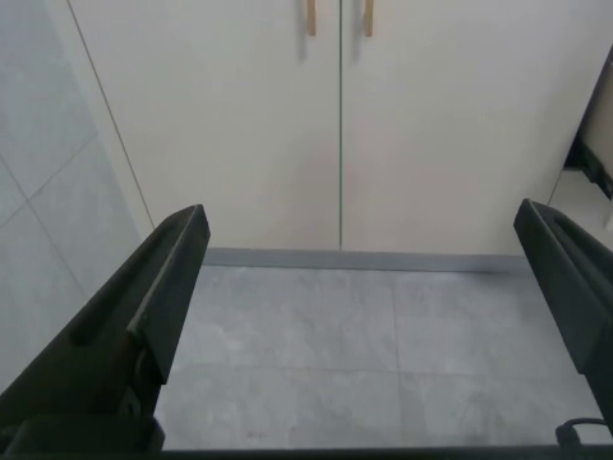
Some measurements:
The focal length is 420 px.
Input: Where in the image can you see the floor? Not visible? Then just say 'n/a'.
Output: [348, 345]
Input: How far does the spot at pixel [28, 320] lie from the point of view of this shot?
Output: Roughly 597 millimetres.
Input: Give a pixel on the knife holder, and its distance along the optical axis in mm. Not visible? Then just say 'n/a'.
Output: n/a
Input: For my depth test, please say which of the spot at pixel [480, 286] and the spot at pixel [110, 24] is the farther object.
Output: The spot at pixel [480, 286] is more distant.
